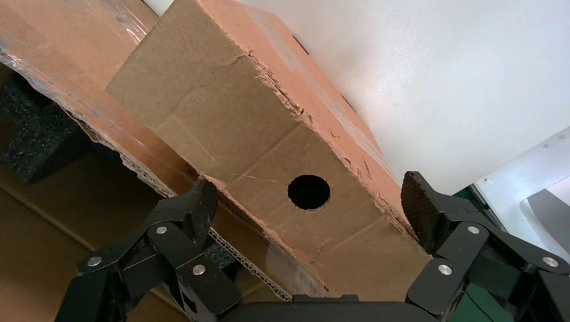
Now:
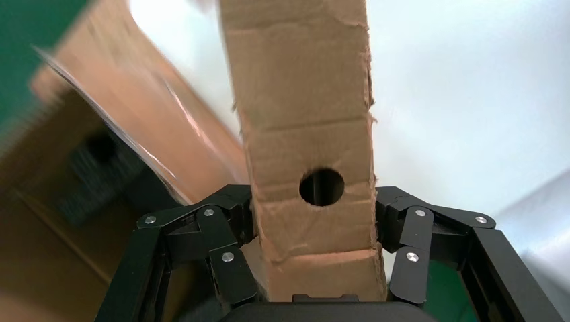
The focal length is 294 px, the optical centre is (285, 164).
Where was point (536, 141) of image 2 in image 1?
out of view
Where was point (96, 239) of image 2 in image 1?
[56, 194]
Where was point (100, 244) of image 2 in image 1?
[62, 199]
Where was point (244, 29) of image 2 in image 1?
moved
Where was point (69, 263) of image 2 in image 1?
[24, 223]
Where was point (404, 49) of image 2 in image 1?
out of view
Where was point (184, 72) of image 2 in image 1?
out of view
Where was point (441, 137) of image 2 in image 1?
[479, 42]
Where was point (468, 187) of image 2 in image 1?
[506, 111]
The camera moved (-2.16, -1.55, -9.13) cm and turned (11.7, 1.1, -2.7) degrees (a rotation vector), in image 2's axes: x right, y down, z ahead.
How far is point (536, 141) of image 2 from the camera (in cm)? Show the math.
In image 1: out of view, so can't triangulate
Estimated depth ≈ 42.7 cm
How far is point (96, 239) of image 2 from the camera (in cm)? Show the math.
In image 1: (56, 194)
Lens distortion: small
Without the rotation = (56, 194) rotated by (-11.7, -1.1, 2.7) degrees = (35, 246)
Shift in x = 35 − 96 = -61 px
Pixels from centre = 35 − 285 = -250 px
Depth = (focal length × move right − pixels from centre × move ahead) ÷ shift = (294 × (-2.16) − (-250) × (-9.13)) ÷ (-61) = (-635.04 − 2282.5) ÷ (-61) = -2917.54 ÷ (-61) = 47.8 cm
